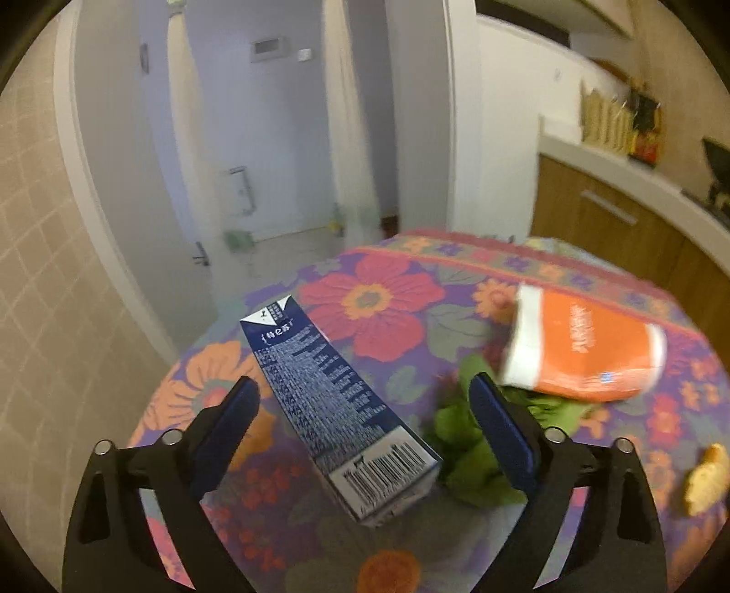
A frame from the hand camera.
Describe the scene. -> A table with a colorful floral cloth holds a dark blue carton lying down, an orange and white cup-like container on its side, and something green and leafy. Two dark gripper fingers reach in from the bottom of the view. Behind the table are a doorway with pale curtains and a counter with wood-look drawers.
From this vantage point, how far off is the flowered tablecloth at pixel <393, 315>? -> approx. 226 mm
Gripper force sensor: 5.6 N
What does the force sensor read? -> 5.6 N
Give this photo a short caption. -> Gripper over a flowery kitchen table
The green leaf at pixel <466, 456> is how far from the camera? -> approx. 112 mm
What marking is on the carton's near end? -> A barcode
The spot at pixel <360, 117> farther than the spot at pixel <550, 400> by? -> approx. 538 mm
